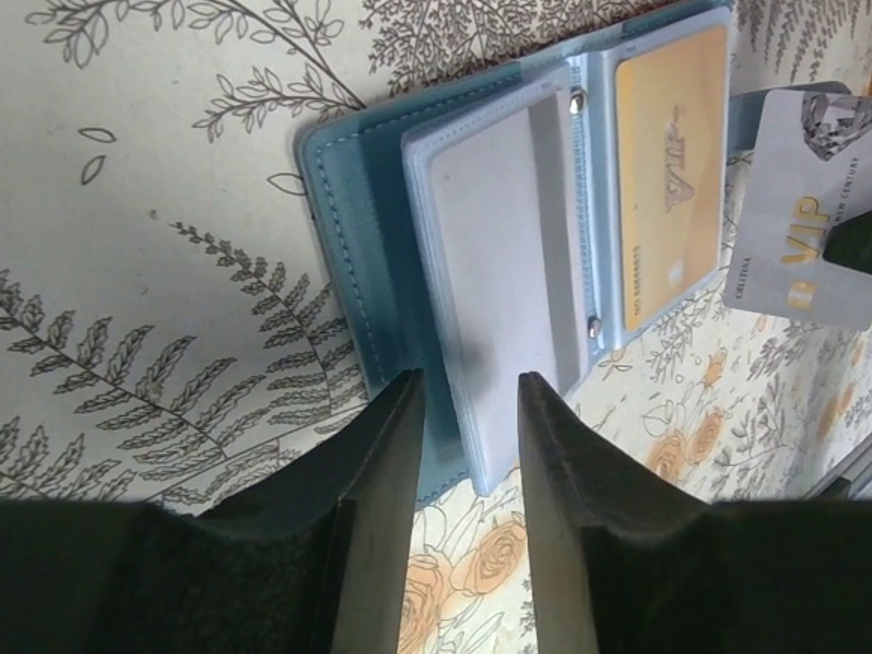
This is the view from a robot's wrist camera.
Operator: A graduated filter darkens the photo progressively toward its bottom edge. Which of the wallet or the gold card near [671, 81] gets darkened more? Return JSON.
Robot: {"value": "the wallet"}
Operator: Which way should the gold card near [671, 81] slide to reach the farther side edge of the photo, left or right? Return JSON.
Robot: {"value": "left"}
Operator: Which side edge, left or right, would the gold card near [671, 81] leave the frame through if it took the longest horizontal path out? Return JSON.
Robot: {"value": "left"}
